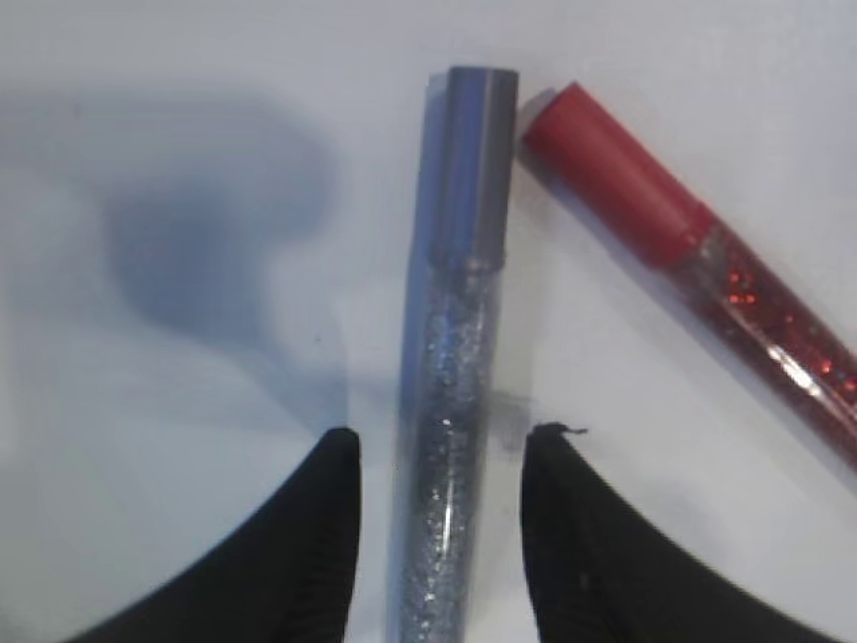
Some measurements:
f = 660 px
Give me the fingertip distance to the red cap. Answer in a sentence. -> Distance is 5.9 centimeters.
What horizontal-and-vertical displacement aligns the gripper with the silver glitter glue tube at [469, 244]? Answer in a sentence. -> Shift 0.5 centimeters to the right and 4.2 centimeters up.
I need the approach-axis distance from the fingertips to the silver glitter glue tube. Answer in a sentence. -> I'd say 0.6 centimeters.
